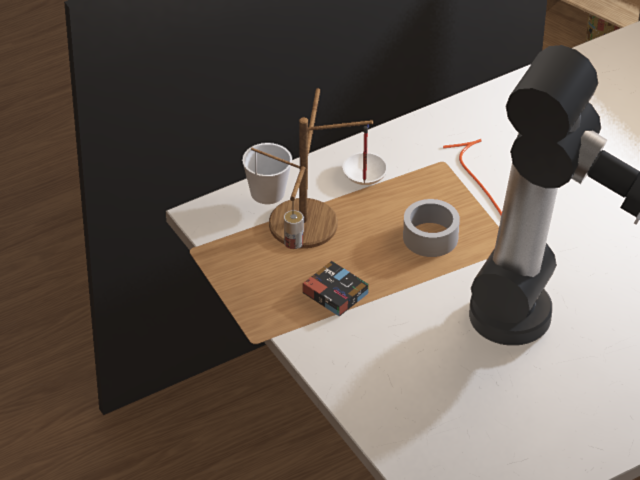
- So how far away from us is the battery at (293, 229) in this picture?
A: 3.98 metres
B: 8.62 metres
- A
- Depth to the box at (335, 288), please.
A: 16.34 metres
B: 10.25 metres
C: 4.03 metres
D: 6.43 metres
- C
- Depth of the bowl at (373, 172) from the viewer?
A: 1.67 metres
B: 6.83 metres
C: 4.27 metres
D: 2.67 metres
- C
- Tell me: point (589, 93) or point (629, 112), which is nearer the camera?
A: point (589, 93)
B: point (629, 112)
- A
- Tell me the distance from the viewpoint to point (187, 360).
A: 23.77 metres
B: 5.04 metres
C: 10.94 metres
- B
